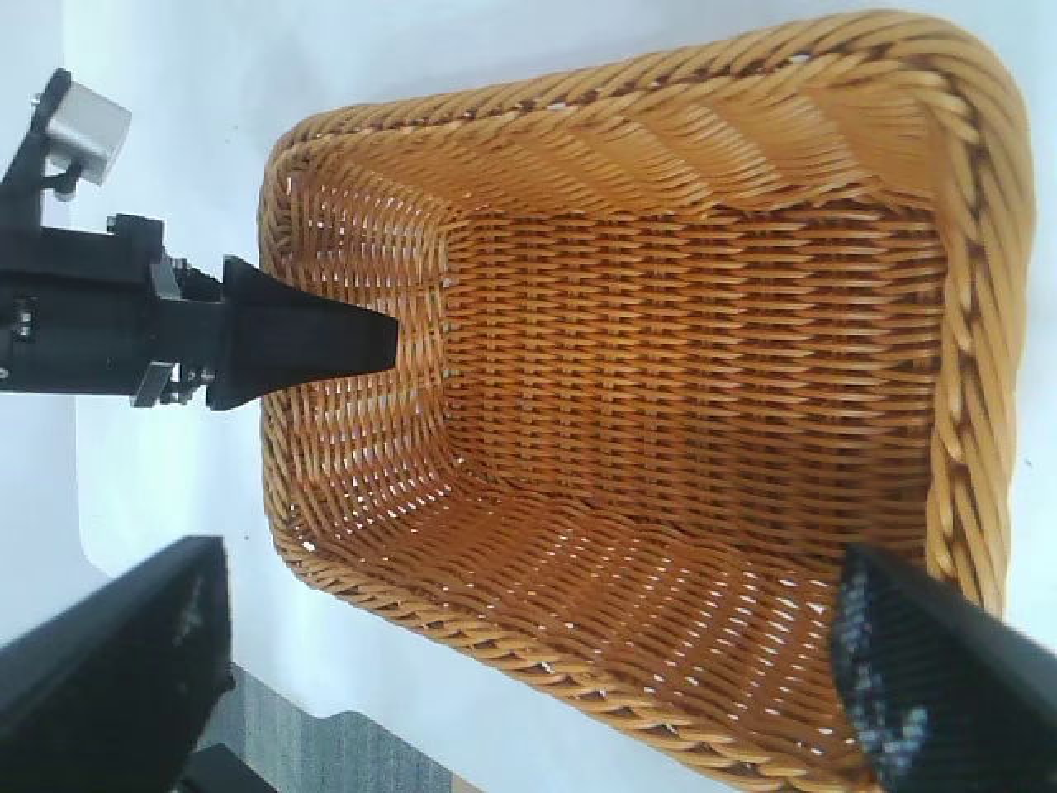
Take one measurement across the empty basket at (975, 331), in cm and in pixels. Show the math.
Actual span ~ 18.8 cm
Edge pixels: (646, 55), (646, 744)
Apparent span = 744 - 55 = 689 px
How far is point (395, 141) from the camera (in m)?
0.289
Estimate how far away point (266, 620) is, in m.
0.503
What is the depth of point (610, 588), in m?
0.295
